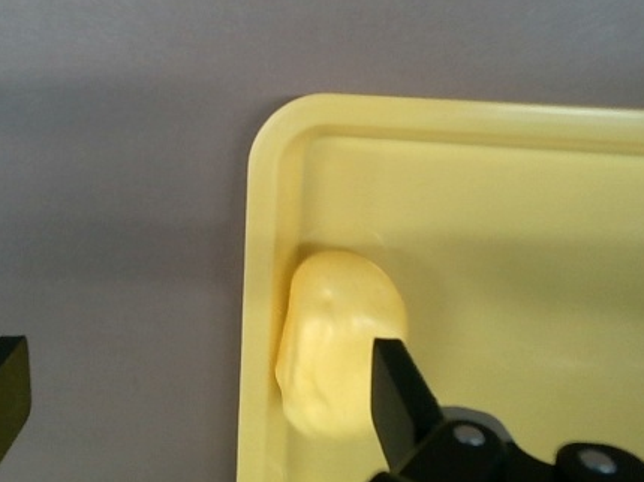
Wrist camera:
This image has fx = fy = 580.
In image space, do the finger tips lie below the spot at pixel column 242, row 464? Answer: no
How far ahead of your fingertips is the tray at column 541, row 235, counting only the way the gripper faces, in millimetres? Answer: 131mm
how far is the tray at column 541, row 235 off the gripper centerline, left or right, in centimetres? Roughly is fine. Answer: 16cm to the right
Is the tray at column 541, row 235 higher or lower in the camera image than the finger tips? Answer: higher
